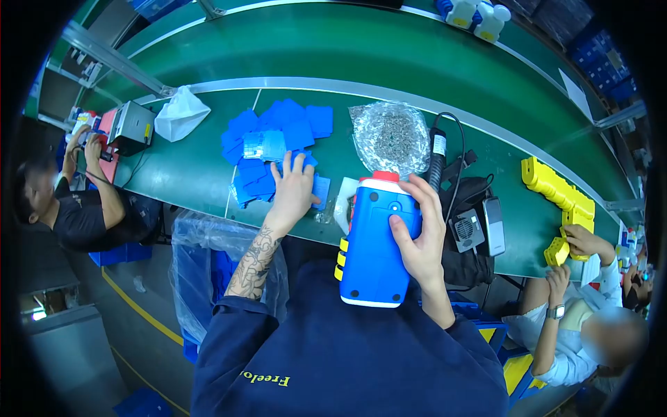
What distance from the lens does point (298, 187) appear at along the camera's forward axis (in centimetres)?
36.7

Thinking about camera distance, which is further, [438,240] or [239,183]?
[239,183]

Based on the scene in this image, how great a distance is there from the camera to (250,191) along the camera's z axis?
1.466ft

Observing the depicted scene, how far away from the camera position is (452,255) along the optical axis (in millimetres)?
419

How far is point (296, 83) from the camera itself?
0.469 m

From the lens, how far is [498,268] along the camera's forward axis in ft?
1.319

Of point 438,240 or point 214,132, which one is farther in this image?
point 214,132

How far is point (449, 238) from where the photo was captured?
0.416 metres

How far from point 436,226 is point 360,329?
0.183 m

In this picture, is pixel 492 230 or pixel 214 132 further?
pixel 214 132

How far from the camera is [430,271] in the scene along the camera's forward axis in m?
0.259

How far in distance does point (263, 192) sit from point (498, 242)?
53.1 cm

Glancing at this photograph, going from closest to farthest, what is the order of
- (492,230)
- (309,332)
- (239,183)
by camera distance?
(309,332) < (492,230) < (239,183)

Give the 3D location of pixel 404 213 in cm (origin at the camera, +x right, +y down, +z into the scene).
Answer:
(9.4, -0.2, 27.7)

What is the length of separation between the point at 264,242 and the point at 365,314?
0.664 ft

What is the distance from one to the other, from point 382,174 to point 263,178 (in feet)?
0.840

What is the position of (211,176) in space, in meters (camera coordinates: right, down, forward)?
(-0.306, -0.095, 0.464)

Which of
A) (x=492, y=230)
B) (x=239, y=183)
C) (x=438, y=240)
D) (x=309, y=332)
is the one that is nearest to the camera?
(x=438, y=240)

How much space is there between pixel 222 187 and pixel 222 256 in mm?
621

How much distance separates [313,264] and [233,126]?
39.9 cm

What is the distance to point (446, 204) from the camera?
0.428 m

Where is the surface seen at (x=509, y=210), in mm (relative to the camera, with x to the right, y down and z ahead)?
(443, -12, 407)

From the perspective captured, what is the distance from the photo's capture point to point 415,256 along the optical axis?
254 mm
